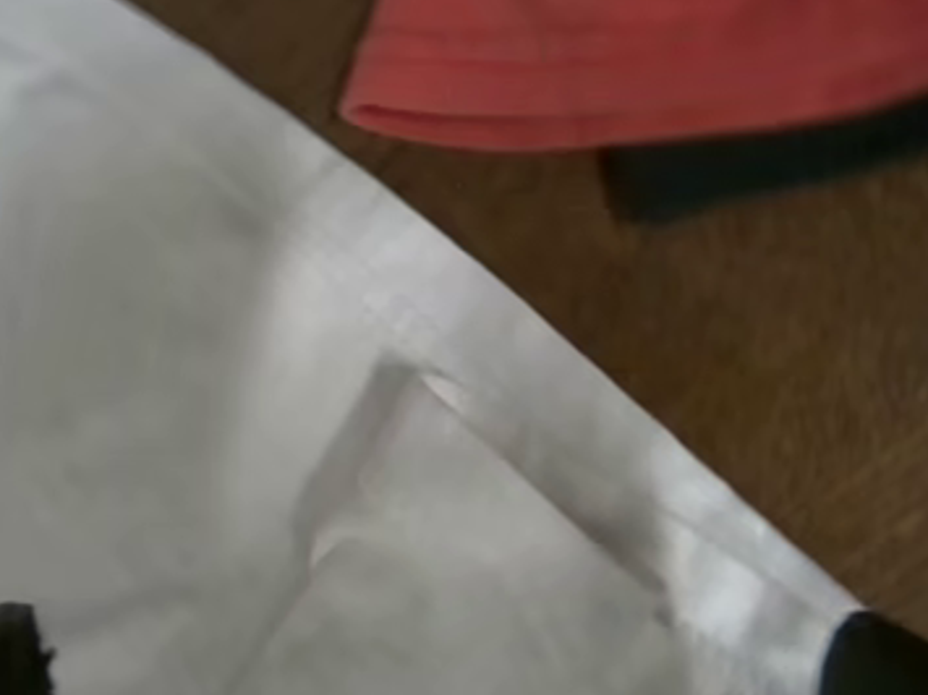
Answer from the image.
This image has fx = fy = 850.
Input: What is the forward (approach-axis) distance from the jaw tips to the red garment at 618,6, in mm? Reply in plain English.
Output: The approach depth from the fingertips to the red garment at 618,6 is about 84 millimetres.
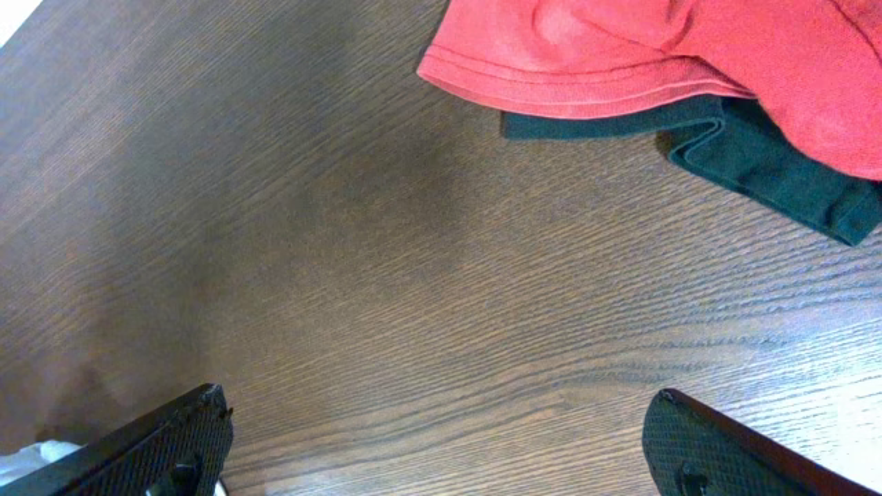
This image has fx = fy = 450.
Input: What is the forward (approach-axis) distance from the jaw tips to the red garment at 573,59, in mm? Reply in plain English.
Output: The approach depth from the fingertips to the red garment at 573,59 is about 151 millimetres.
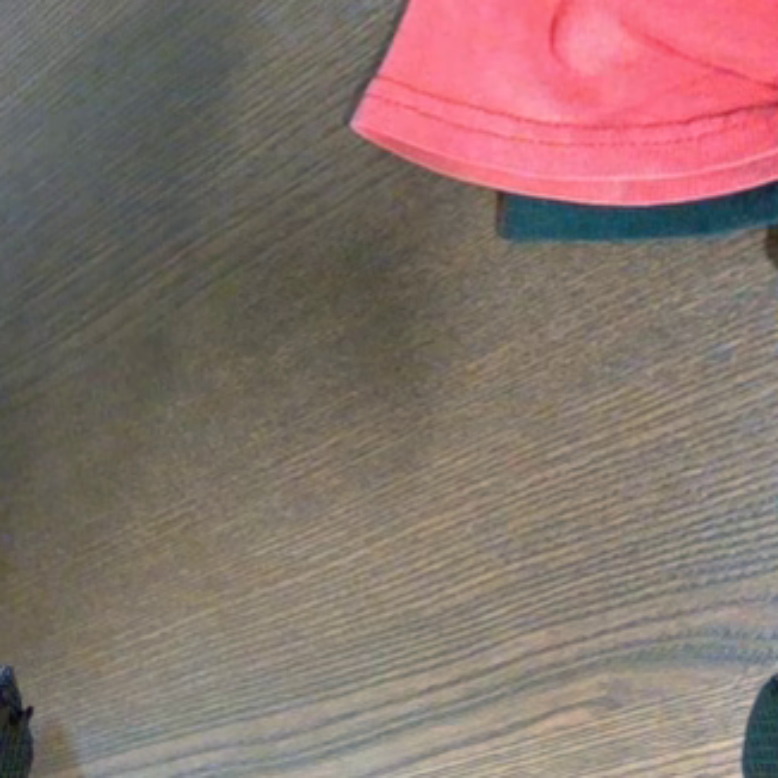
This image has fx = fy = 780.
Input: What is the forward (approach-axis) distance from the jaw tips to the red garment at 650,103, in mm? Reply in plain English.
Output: The approach depth from the fingertips to the red garment at 650,103 is about 148 millimetres.
